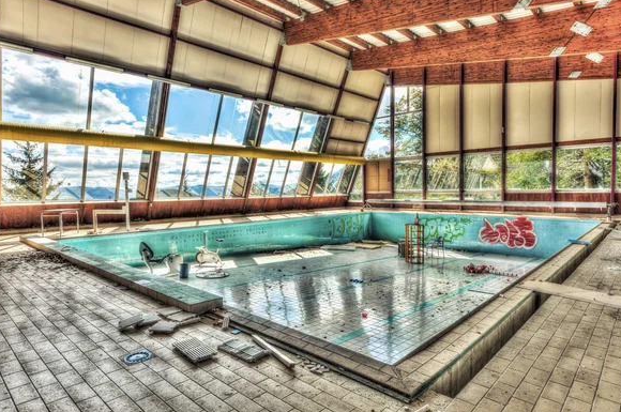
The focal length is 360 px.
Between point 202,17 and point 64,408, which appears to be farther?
point 202,17

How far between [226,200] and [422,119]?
26.4 ft

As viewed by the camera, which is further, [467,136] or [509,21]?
[467,136]

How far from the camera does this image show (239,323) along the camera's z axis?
328cm

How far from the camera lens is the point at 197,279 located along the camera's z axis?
7236 mm

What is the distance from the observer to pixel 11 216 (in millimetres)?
8278

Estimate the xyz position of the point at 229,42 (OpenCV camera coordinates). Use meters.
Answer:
(-2.19, -4.45, 9.77)

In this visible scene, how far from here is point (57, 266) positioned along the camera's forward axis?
5335 millimetres

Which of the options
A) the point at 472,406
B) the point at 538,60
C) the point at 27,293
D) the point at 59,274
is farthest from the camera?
the point at 538,60

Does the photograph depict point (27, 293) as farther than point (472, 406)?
Yes

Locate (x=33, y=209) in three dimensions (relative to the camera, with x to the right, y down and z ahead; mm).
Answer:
(-6485, 76, 8478)

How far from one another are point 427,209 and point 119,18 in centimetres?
1129

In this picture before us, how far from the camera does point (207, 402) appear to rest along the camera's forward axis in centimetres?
201

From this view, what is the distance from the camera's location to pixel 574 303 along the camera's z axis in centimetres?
362

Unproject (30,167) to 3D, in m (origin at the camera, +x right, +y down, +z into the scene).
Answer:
(-6.25, -0.86, 8.09)

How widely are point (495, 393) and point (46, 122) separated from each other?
9.51 metres

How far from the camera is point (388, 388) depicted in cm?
219

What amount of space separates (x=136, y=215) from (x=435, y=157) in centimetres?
1049

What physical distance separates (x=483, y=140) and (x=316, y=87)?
616 cm

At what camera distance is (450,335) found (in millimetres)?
2979

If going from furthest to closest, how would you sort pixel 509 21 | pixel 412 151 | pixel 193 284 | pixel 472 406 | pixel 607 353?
pixel 412 151 → pixel 509 21 → pixel 193 284 → pixel 607 353 → pixel 472 406

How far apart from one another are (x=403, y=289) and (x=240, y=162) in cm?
689

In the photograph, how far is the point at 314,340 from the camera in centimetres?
292
